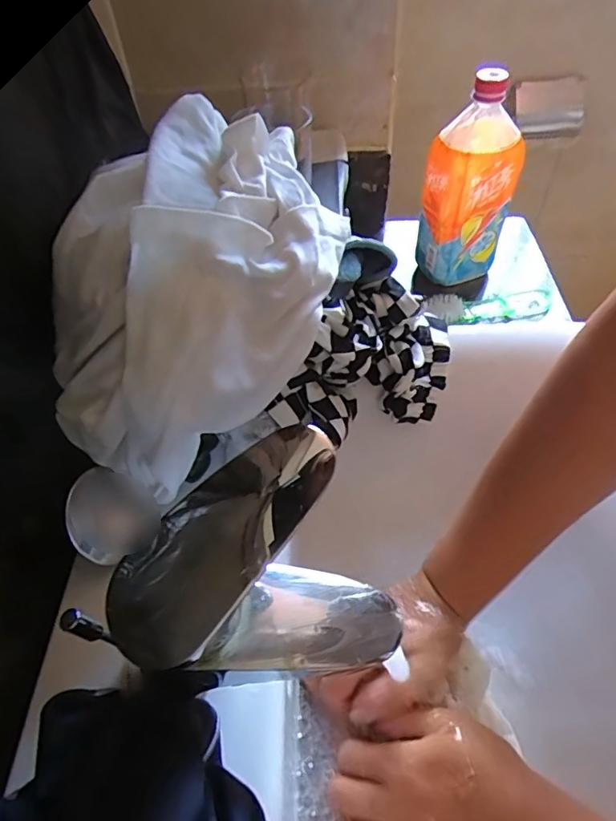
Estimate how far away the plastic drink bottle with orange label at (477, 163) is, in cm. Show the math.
Edges: (503, 65), (433, 286)
Real size ≈ 25.7 cm
Apparent size = sqrt((503 - 433)^2 + (286 - 65)^2) = 232 px
Focal length ≈ 520 px
Distance from the camera = focal length * real size / apparent size = 520 * 25.7 / 232 = 57.6 cm
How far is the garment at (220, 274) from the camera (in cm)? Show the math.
Edges: (301, 172), (56, 419)
Real size ≈ 21.9 cm
Apparent size = sqrt((301 - 56)^2 + (419 - 172)^2) = 348 px
Distance from the camera = focal length * real size / apparent size = 520 * 21.9 / 348 = 32.7 cm
